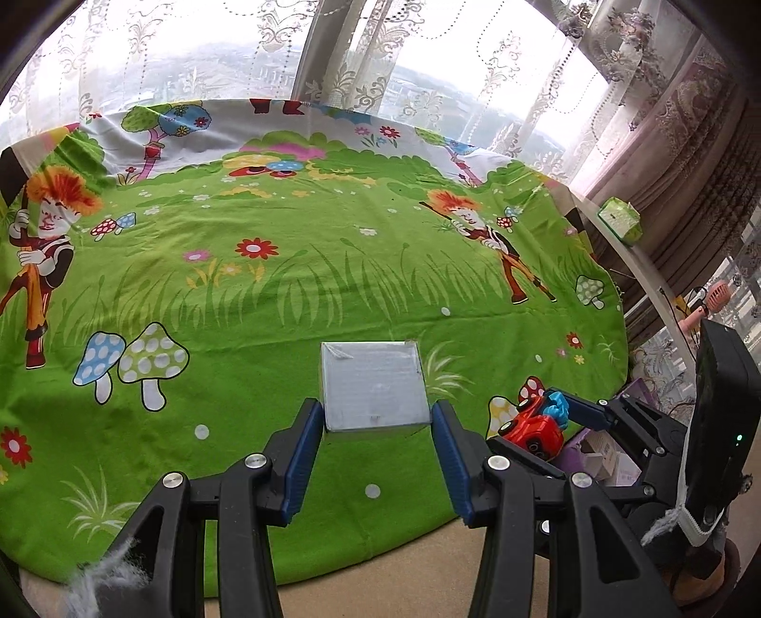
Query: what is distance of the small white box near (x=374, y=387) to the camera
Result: 118 mm
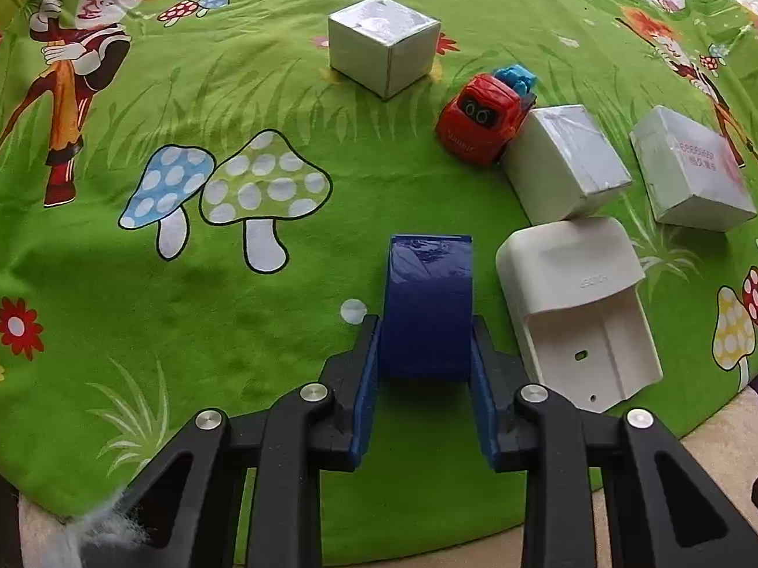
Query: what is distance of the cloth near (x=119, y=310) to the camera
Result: 106 mm
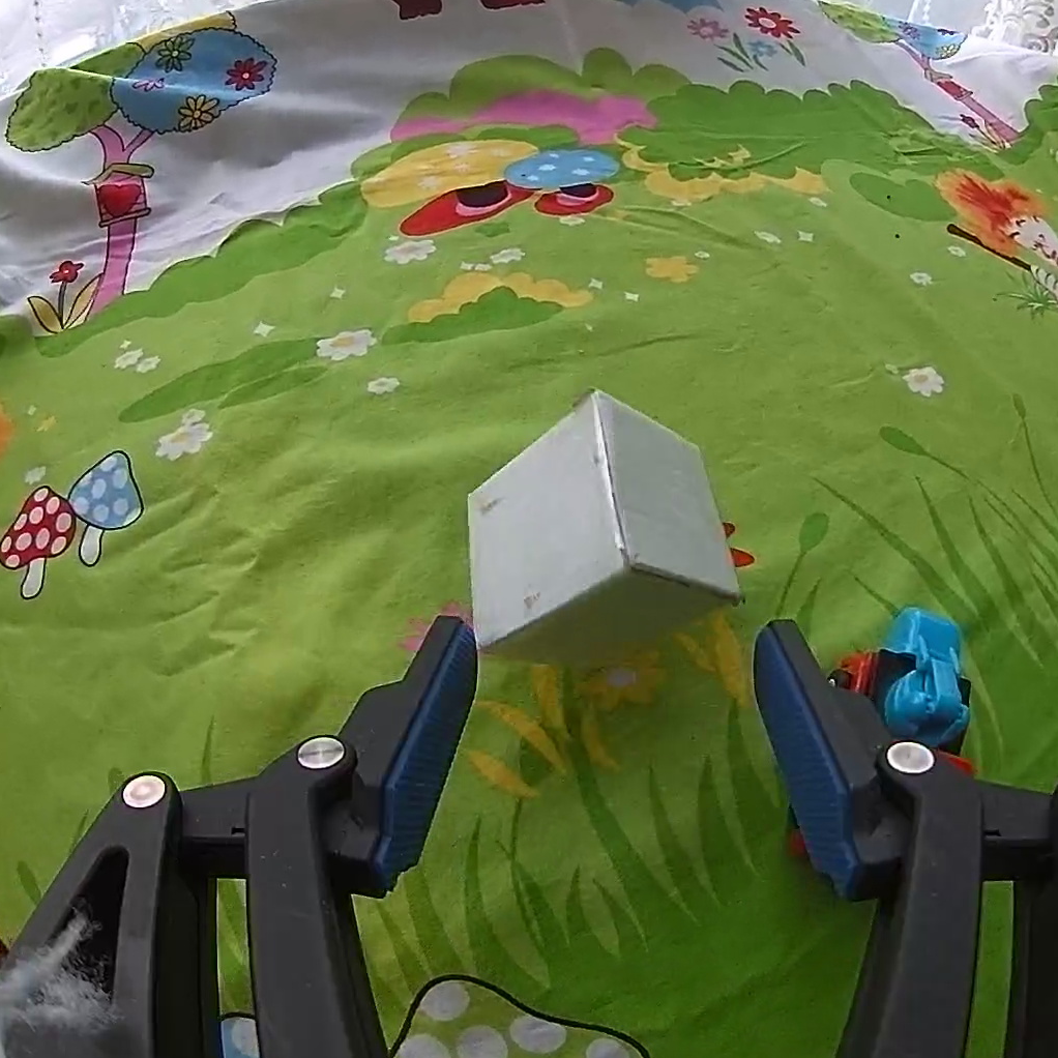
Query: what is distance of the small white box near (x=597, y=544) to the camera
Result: 113 mm
